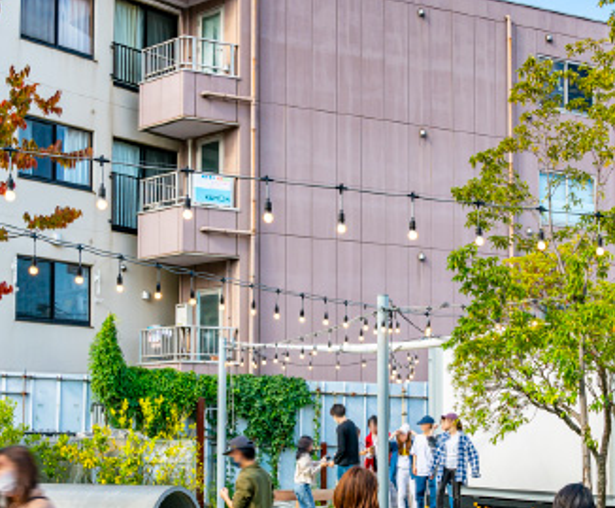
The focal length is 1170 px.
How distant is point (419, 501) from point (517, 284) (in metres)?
5.55

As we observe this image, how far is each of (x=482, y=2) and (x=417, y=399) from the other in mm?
11307

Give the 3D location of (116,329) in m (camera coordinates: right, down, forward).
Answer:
(-4.60, 1.81, 27.94)

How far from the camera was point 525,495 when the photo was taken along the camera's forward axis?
1967 cm

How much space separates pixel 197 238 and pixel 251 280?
1.67 metres

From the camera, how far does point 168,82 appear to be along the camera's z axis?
28203 millimetres

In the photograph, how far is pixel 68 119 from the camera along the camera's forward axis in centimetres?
2777

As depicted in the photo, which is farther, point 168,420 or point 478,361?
point 168,420

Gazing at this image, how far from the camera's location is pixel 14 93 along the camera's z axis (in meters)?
11.6

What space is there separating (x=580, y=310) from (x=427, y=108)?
19.0m

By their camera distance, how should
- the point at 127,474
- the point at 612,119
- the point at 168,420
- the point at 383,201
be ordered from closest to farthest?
the point at 612,119, the point at 127,474, the point at 168,420, the point at 383,201

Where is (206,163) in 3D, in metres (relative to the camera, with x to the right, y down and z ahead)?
(-2.53, -2.25, 29.33)

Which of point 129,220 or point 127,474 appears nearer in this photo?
point 127,474

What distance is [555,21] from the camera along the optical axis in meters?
34.2

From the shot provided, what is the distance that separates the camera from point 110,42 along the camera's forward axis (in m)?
28.7

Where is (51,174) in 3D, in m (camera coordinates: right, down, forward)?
(-6.01, -1.86, 27.41)

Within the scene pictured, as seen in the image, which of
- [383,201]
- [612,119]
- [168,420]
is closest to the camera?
[612,119]

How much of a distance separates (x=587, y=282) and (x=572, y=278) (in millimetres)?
465

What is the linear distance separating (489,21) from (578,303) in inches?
811

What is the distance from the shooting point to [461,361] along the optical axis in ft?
48.1

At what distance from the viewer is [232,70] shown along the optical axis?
2873 cm

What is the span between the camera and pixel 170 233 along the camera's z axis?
90.7 feet

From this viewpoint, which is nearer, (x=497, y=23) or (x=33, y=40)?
(x=33, y=40)
